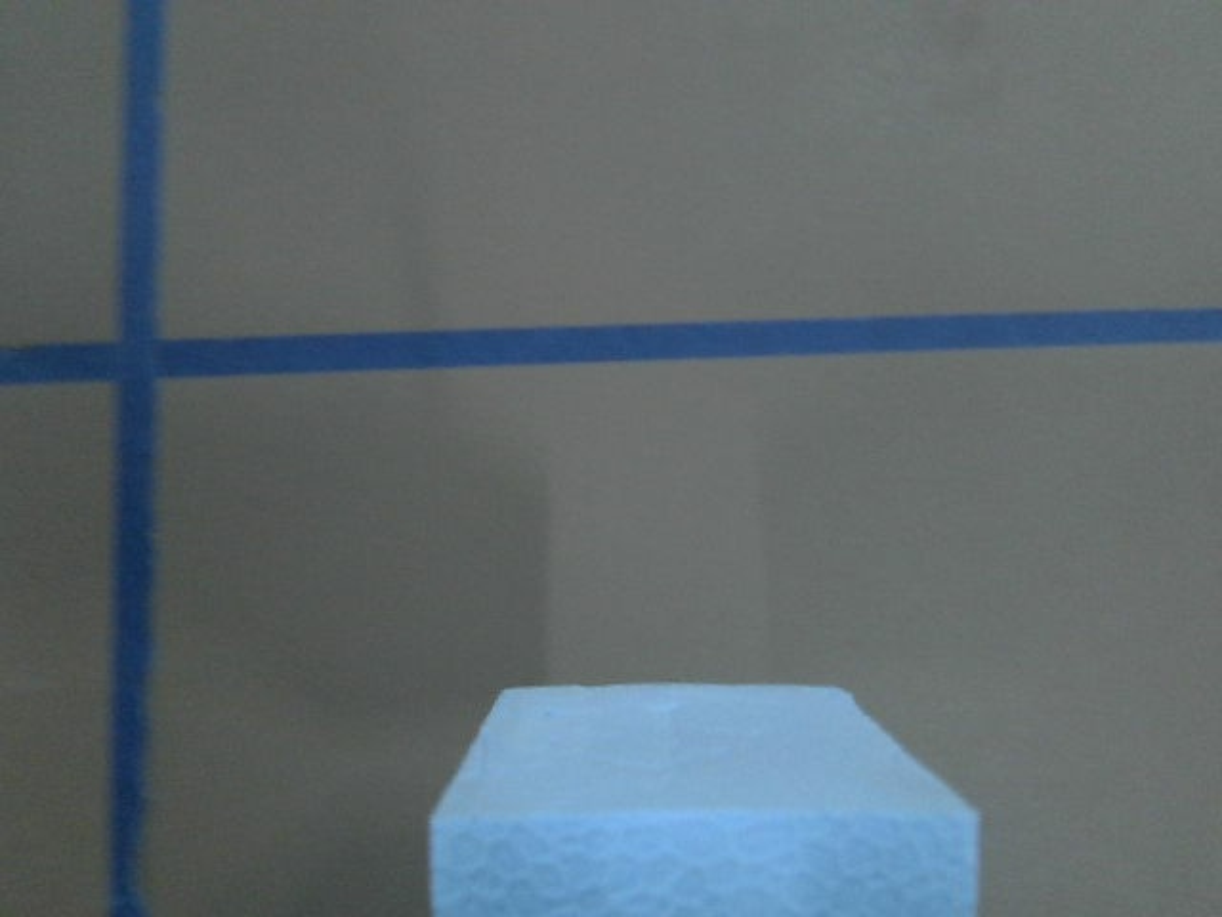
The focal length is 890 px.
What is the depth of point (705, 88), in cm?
24.8
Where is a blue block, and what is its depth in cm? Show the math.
Pixel: (617, 801)
Opposite edges: (442, 800), (961, 800)
Size in the image = 961 - 442 = 519 px
True size ≈ 7.6 cm
Depth = focal length × true size / size in the image = 890 × 7.6 / 519 = 13.0 cm
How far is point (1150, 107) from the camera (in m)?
0.26
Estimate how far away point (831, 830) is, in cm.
12.4
